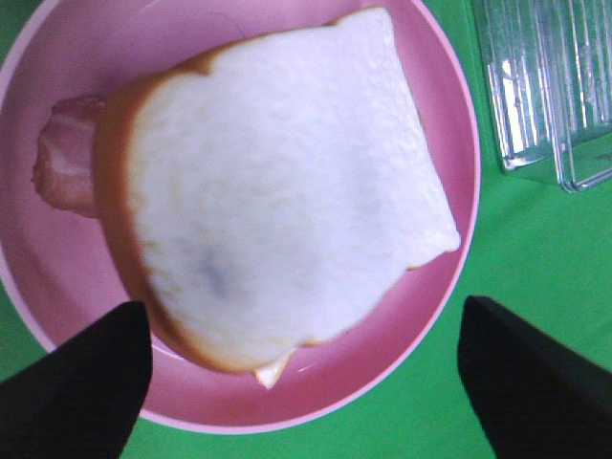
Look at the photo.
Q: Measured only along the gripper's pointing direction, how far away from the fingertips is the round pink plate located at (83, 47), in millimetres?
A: 83 millimetres
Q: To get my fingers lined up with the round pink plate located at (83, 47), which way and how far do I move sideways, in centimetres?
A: 7.9 centimetres left
